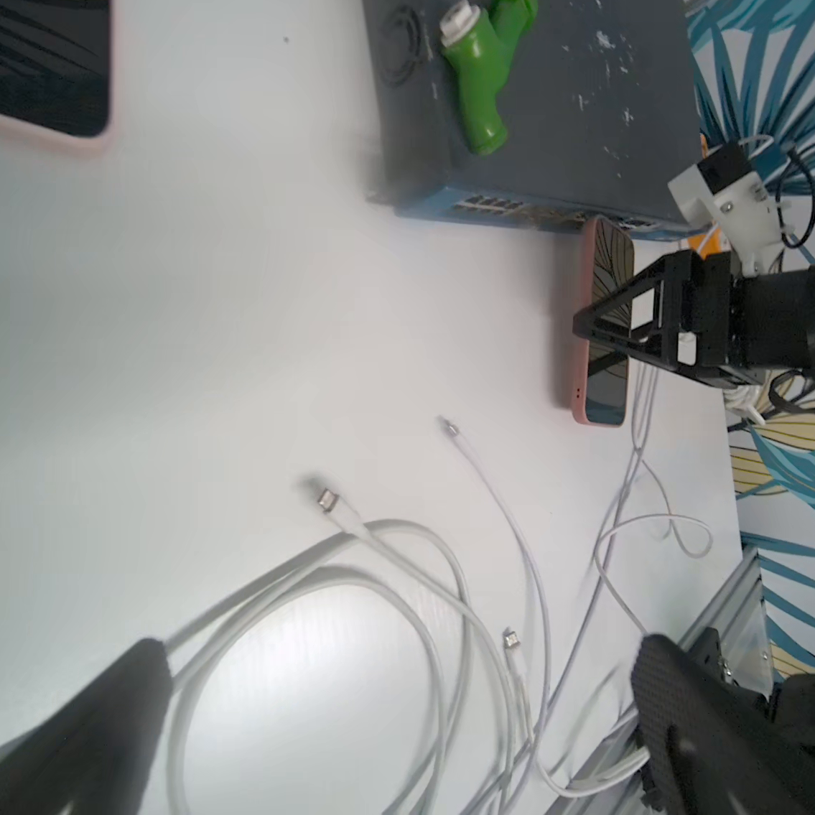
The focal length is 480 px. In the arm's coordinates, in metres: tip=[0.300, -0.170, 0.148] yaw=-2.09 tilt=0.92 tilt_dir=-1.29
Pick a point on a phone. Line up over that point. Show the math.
Phone: pixel (604, 394)
Going straight down, the gripper lands at: (177, 555)
Error right in the picture ≈ 0.305 m
Error up in the picture ≈ 0.079 m
Picture right, in the arm's axes = (cos(yaw), sin(yaw)) = (cos(-2.09), sin(-2.09)) = (-0.496, -0.868)
Picture up, in the arm's axes = (-sin(yaw), cos(yaw)) = (0.868, -0.496)
Move = error right × picture right + error up × picture up = 0.305 × (-0.496, -0.868) + 0.079 × (0.868, -0.496) = (-0.083, -0.304) m
Target = tip + move = (0.300, -0.170) + (-0.083, -0.304) = (0.217, -0.474) m
Distance to move = √((-0.083)² + (-0.304)²) = 0.315 m
Lined up already (within 0.02 m)? 0.315 ≥ 0.02, so no
